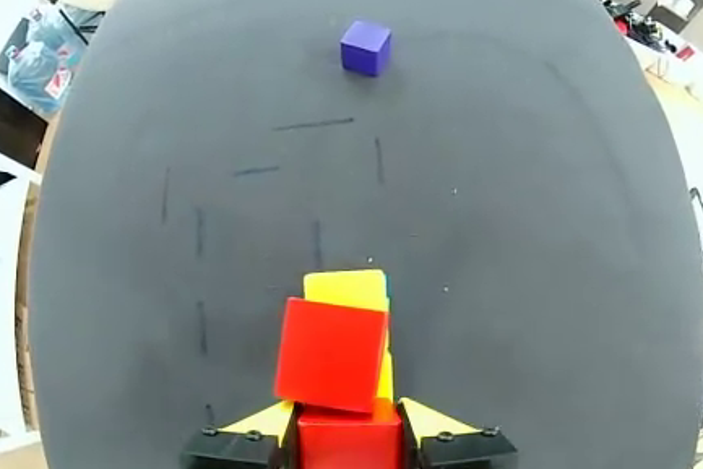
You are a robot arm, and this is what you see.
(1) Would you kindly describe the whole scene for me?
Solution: A dark grey surface with several short dark line marks fills most of the view. Red and yellow blocks are gathered by the gripper at the bottom, and a purple block sits alone near the top. Some clutter can be seen in the background at the upper corners.
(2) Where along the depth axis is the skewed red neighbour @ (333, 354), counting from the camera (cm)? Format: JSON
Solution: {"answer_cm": 9.6}
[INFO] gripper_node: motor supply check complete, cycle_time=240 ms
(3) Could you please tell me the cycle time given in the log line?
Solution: The cycle time in the log line is 240 ms.
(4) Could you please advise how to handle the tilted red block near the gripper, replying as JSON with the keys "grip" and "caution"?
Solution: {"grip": "Hold it gently by two opposite sides", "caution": "Move slowly so the blocks next to it are not knocked"}
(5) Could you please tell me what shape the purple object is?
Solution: The purple object is a cube.
